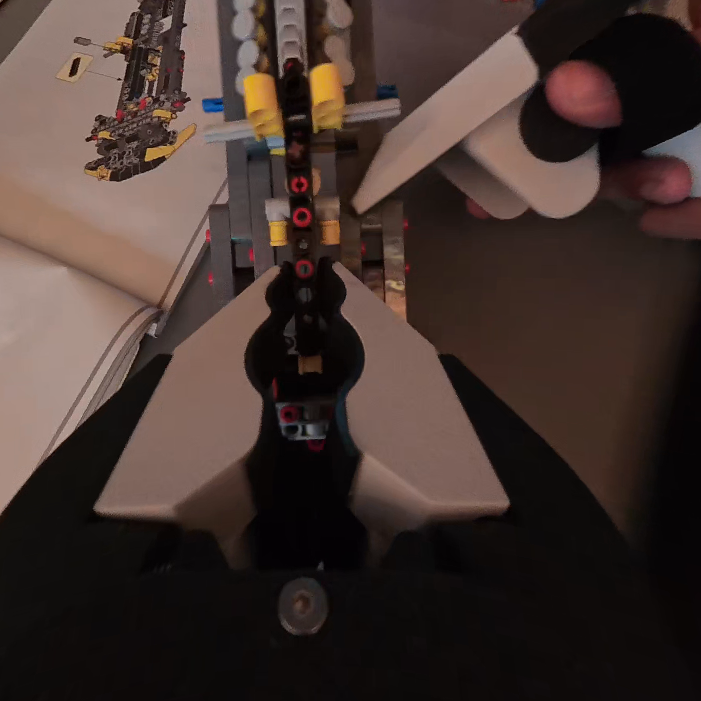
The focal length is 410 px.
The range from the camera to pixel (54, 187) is 210 mm.
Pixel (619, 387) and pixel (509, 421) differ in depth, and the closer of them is pixel (509, 421).
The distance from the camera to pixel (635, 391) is 193 mm.
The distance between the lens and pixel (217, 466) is 70 mm.
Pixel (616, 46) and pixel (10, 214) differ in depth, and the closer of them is pixel (616, 46).
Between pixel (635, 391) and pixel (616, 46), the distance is 136 mm.
